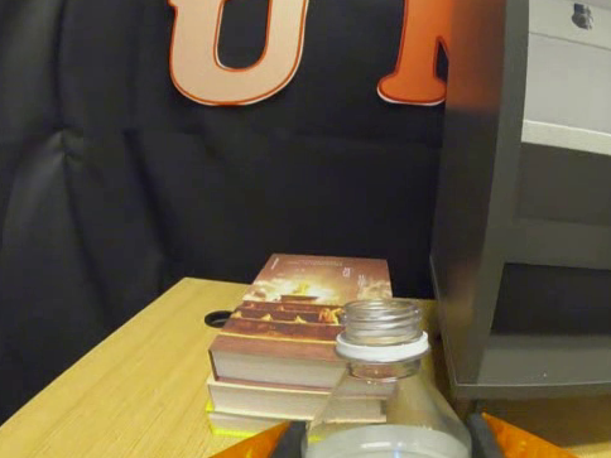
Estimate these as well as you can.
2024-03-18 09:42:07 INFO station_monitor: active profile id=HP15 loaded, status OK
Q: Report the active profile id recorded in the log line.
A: The active profile id is HP15.
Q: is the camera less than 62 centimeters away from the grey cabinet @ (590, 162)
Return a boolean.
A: true
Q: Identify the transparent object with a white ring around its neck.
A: It is a clear bottle without a cap.
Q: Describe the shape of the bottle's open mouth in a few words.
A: Round, with a threaded neck
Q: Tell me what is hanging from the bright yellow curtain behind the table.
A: The curtain-like backdrop is black, not yellow, and large orange-edged letters are on it.
